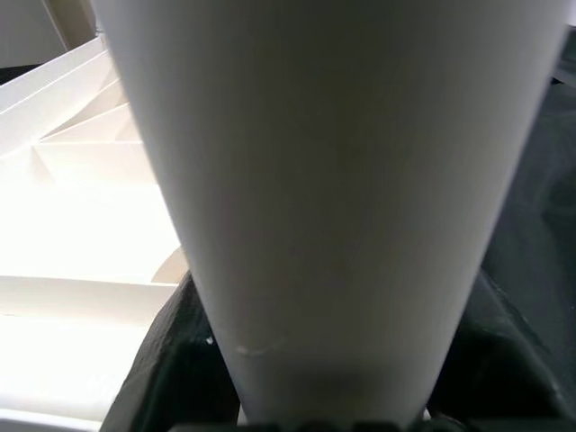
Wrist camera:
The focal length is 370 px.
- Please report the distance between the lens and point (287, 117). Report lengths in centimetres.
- 4.3 cm
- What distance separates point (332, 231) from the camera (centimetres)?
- 5.0 cm
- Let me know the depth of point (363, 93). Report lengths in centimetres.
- 4.0 cm
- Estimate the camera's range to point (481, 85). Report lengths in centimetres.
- 4.1 cm
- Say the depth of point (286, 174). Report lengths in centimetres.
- 4.7 cm
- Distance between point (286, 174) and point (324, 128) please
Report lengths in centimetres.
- 0.8 cm
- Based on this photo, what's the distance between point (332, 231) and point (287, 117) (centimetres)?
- 1.7 cm
